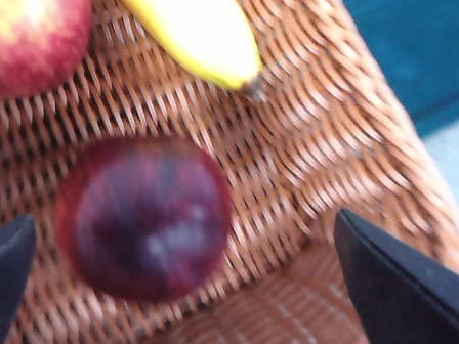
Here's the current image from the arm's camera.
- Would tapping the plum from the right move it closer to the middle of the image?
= no
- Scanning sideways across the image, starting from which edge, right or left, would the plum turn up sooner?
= left
